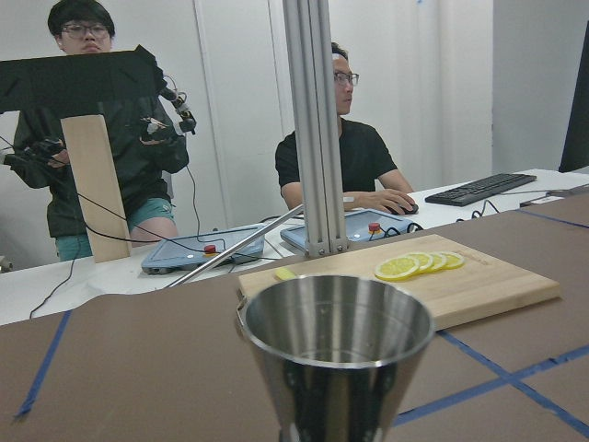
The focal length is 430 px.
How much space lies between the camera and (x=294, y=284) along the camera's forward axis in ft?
0.859

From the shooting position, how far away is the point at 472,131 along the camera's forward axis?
7.973ft

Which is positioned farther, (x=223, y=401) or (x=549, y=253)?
(x=549, y=253)

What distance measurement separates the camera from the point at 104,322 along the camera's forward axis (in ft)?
1.835

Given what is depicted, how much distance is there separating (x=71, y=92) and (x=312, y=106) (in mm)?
759

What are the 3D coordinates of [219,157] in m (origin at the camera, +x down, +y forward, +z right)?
(-0.393, 2.529, -0.446)

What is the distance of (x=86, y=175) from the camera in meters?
1.139

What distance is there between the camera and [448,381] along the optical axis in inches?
14.35

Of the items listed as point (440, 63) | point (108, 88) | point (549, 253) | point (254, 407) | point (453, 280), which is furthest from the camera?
point (440, 63)

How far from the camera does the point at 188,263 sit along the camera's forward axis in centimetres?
100.8

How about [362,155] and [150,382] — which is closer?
[150,382]

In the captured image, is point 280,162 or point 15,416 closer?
point 15,416

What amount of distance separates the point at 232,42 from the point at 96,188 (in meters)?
1.591

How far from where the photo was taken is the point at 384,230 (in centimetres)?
105.9

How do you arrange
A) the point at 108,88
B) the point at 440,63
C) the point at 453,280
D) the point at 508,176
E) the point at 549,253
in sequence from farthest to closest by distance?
the point at 440,63, the point at 508,176, the point at 108,88, the point at 549,253, the point at 453,280

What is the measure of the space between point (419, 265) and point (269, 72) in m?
2.220

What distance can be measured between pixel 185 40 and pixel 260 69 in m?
0.446

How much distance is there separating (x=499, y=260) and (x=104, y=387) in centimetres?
49.3

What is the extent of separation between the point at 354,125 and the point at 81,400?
1492 mm

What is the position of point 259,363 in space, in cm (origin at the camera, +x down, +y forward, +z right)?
(6.9, 21.0, -1.7)

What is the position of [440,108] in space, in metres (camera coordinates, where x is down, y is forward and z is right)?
(-0.705, 2.618, 0.889)

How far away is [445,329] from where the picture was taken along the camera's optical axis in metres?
0.445

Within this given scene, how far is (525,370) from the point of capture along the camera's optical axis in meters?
0.367
